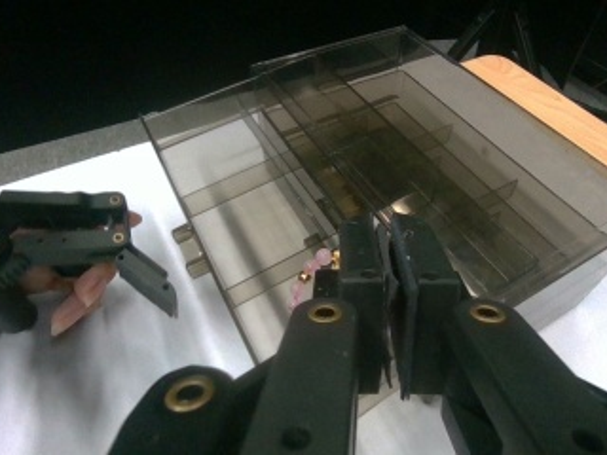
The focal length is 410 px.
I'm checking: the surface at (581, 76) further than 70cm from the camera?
yes
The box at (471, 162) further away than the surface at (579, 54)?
no
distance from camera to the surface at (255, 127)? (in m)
0.319m
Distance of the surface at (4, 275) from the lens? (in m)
0.205m
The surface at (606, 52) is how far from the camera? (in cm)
127.9cm
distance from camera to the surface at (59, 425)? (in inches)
10.0in
